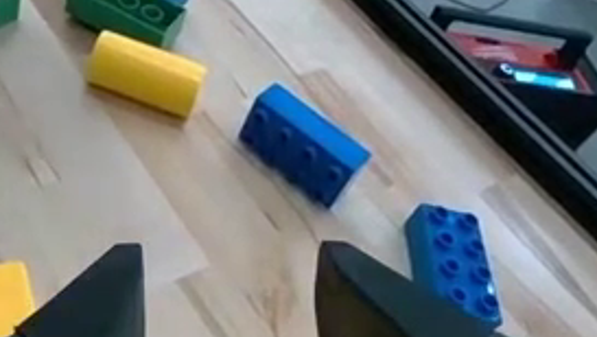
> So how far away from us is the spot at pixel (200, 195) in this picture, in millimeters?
Maybe 361 millimeters.
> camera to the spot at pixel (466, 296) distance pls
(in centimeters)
35.6 centimeters, roughly.
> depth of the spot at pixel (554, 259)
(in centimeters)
It's roughly 43.0 centimeters from the lens.
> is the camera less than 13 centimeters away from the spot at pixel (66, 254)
No.
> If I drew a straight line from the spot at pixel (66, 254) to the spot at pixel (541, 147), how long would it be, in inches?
Estimated: 11.8 inches.
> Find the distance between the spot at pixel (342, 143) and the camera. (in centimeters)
37.6 centimeters.
